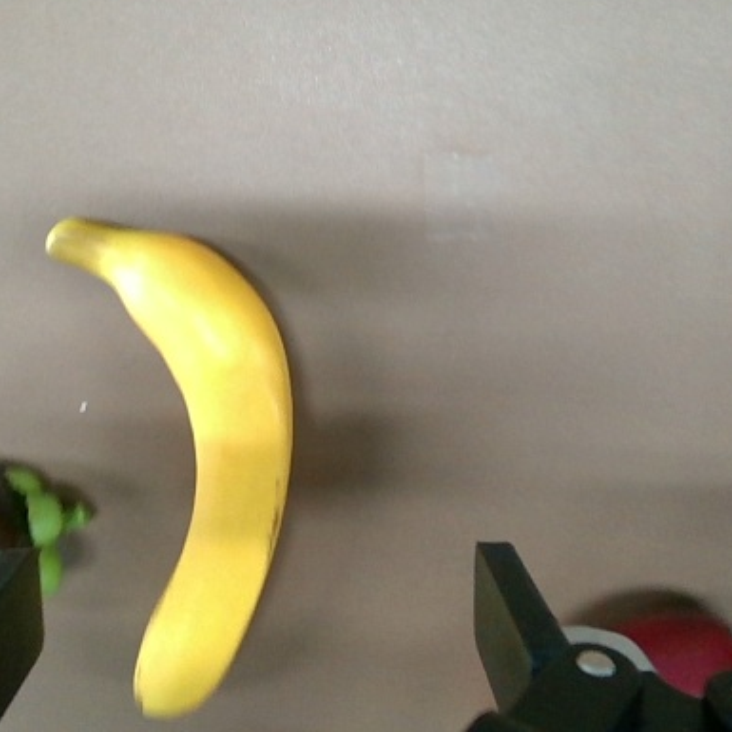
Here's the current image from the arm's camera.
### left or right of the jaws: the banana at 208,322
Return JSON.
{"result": "left"}

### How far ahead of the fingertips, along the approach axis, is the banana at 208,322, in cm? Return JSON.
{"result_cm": 8.3}

